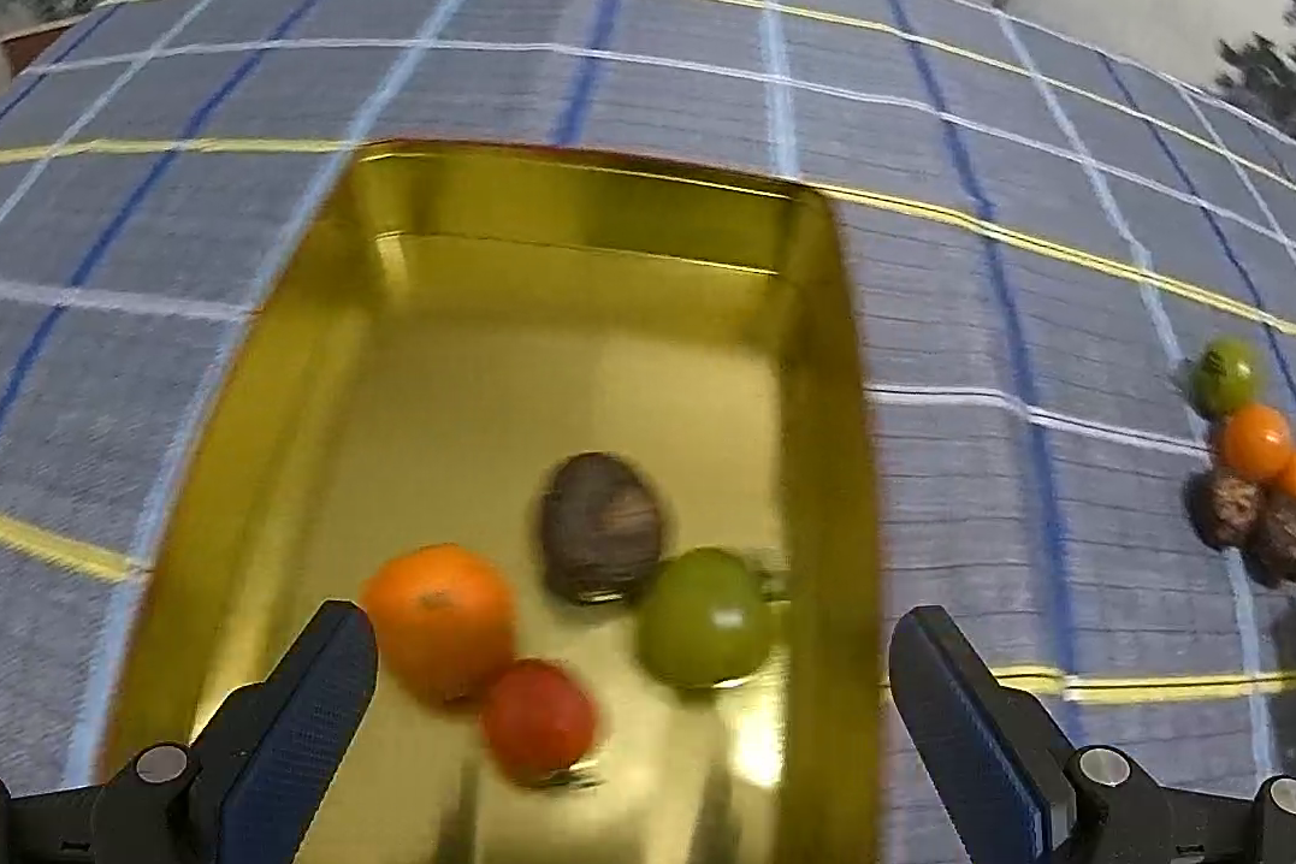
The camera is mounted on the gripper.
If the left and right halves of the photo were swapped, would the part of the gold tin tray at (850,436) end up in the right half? no
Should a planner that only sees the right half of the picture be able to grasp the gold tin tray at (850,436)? yes
